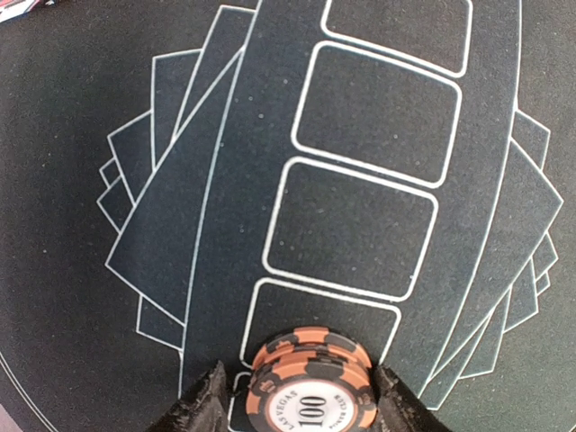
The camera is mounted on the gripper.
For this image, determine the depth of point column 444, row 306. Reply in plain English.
The camera is separated from point column 444, row 306 by 8.8 centimetres.

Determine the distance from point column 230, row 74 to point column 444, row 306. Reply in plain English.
Taking depth into account, point column 230, row 74 and point column 444, row 306 are 9.6 centimetres apart.

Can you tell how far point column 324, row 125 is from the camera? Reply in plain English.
The range from the camera to point column 324, row 125 is 8.0 centimetres.

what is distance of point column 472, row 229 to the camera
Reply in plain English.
The camera is separated from point column 472, row 229 by 8.3 centimetres.

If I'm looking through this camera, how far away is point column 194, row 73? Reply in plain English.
In camera coordinates, point column 194, row 73 has a depth of 7.8 centimetres.

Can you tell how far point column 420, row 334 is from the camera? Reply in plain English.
The picture puts point column 420, row 334 at a depth of 8.9 centimetres.

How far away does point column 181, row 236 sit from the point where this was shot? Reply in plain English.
By my estimate, point column 181, row 236 is 8.6 centimetres from the camera.

